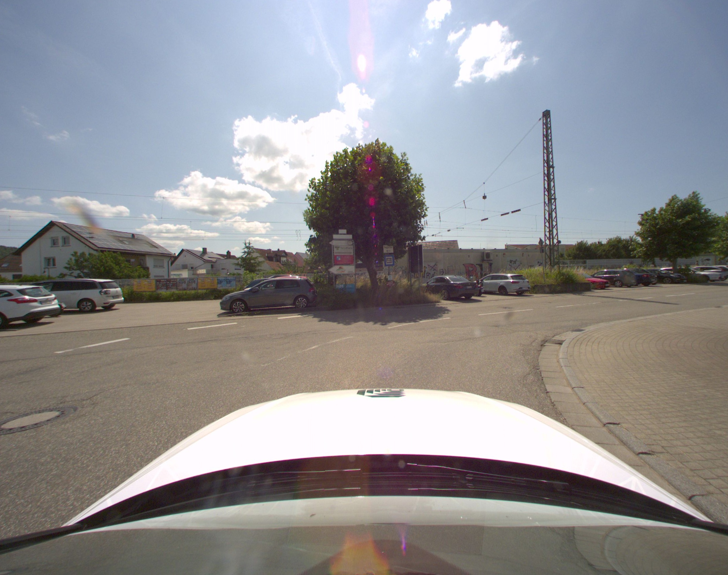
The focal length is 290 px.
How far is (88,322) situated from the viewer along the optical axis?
11.5 m

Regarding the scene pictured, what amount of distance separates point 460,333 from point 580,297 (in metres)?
13.1

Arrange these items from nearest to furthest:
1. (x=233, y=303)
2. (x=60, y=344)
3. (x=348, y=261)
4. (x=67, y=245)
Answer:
(x=60, y=344)
(x=233, y=303)
(x=348, y=261)
(x=67, y=245)

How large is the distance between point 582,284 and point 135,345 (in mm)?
24442

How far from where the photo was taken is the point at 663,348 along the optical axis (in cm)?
519

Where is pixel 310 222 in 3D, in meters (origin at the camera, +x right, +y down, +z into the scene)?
(-2.95, -3.57, 16.10)

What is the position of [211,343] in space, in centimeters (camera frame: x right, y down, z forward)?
(-379, 138, 743)

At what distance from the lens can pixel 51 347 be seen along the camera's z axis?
778cm

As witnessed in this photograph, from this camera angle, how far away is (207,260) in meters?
62.4

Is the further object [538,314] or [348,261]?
[348,261]

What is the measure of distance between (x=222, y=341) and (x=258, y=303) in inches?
210

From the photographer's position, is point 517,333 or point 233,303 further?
point 233,303

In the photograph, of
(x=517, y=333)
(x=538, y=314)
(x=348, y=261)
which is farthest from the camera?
(x=348, y=261)

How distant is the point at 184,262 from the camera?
62420 millimetres

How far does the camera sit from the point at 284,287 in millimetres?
13096

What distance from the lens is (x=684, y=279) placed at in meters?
24.8

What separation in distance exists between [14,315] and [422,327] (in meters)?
14.1

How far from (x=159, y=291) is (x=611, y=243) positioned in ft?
263

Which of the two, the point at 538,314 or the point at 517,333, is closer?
the point at 517,333

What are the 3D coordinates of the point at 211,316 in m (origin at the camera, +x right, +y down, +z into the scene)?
(-6.28, 1.16, 12.26)

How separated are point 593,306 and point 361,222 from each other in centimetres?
1150

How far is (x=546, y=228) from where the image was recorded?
20772 mm

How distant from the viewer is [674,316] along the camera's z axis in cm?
896
